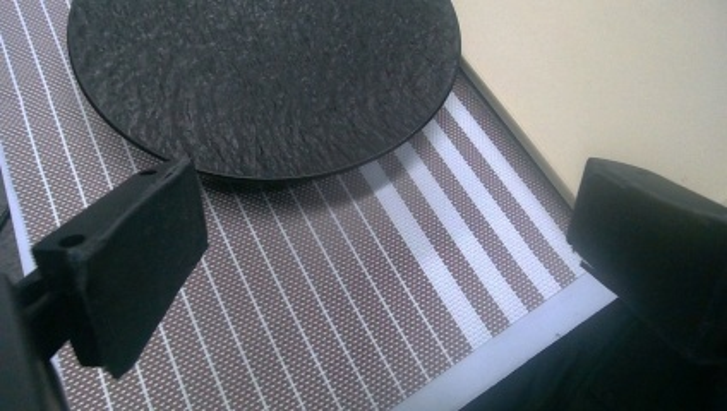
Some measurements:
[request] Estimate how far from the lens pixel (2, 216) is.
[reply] approximately 16.9 centimeters
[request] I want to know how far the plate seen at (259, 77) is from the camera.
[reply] approximately 20.7 centimeters
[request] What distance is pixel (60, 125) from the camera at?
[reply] approximately 18.7 centimeters
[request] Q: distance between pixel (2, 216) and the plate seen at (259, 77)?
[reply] approximately 13.7 centimeters
